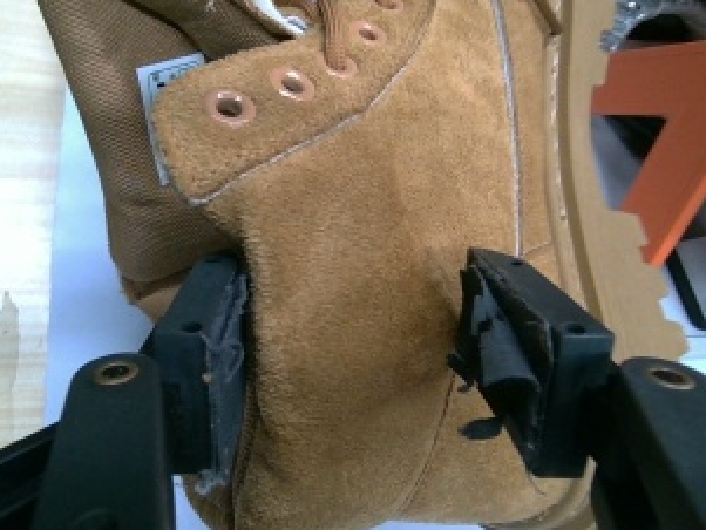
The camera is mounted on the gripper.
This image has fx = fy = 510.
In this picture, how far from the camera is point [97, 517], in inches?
2
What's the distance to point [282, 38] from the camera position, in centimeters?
10
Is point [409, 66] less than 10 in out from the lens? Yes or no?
Yes
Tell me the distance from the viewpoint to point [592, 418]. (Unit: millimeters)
78
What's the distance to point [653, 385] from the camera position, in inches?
3
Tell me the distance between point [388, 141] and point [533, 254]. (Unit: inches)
2
